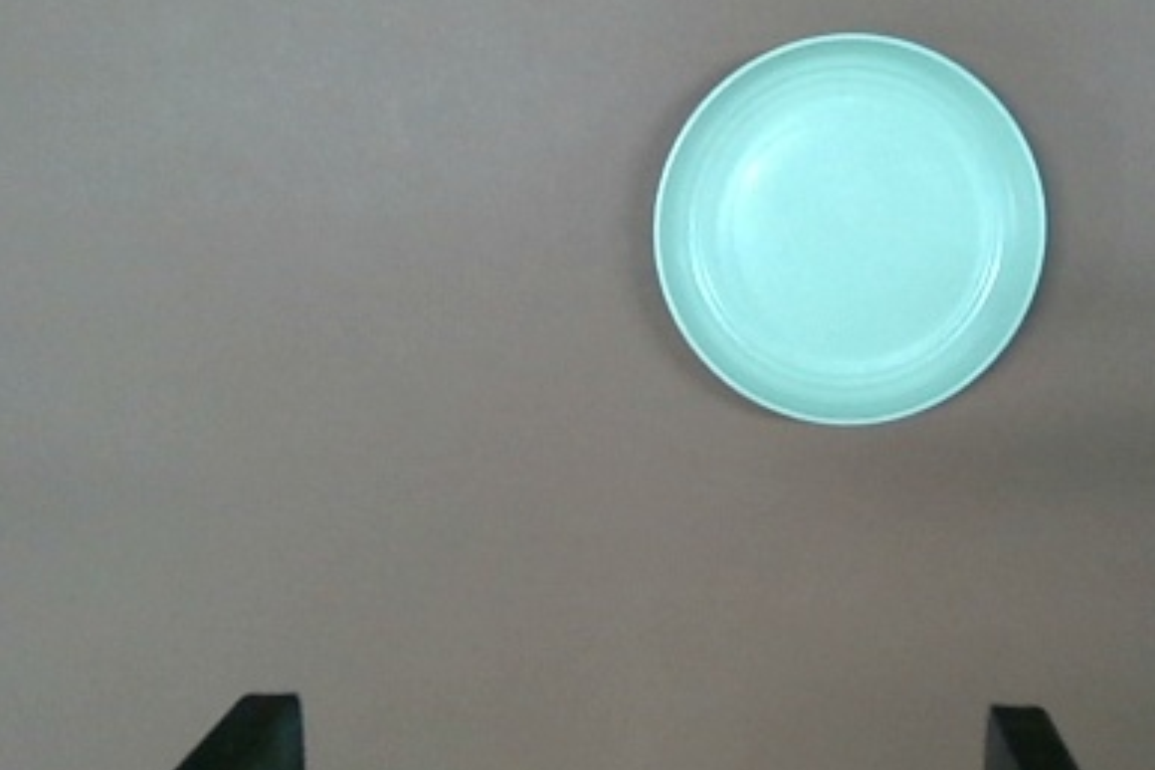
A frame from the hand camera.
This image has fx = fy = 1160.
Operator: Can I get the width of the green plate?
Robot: Approx. 200 mm.
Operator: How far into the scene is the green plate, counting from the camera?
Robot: Approx. 609 mm.
